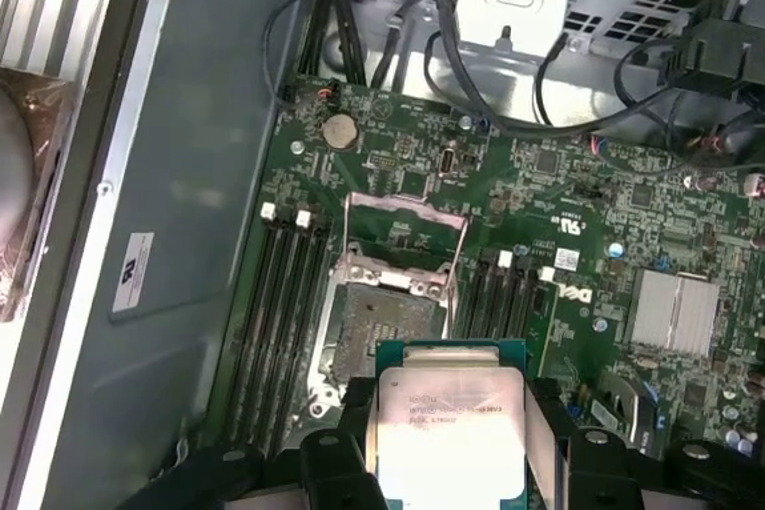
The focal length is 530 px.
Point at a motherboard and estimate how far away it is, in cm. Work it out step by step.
Pixel: (409, 223)
Opposite edges: (243, 254), (754, 364)
Size in pixels = sqrt((754 - 243)^2 + (364 - 254)^2) = 523 px
Actual size: about 30.1 cm
Depth = focal length * actual size / size in pixels = 530 * 30.1 / 523 = 30.5 cm
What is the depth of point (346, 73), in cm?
32.7
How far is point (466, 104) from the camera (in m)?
0.319
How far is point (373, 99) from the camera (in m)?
0.314
